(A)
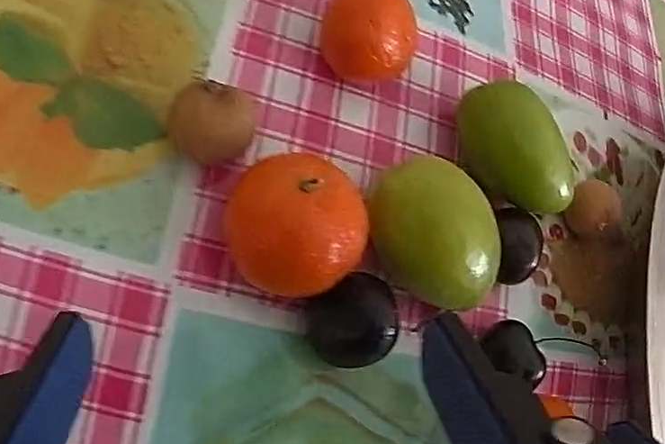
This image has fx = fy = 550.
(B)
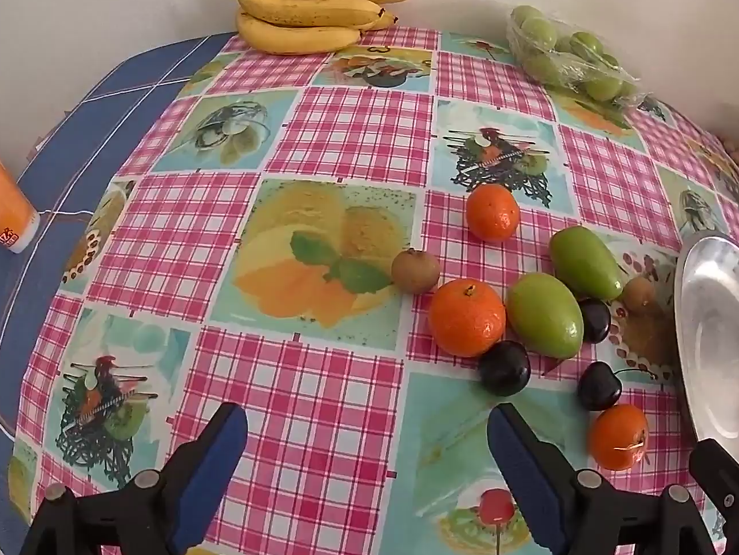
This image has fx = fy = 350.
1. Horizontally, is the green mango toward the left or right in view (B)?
right
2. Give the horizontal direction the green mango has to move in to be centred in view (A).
left
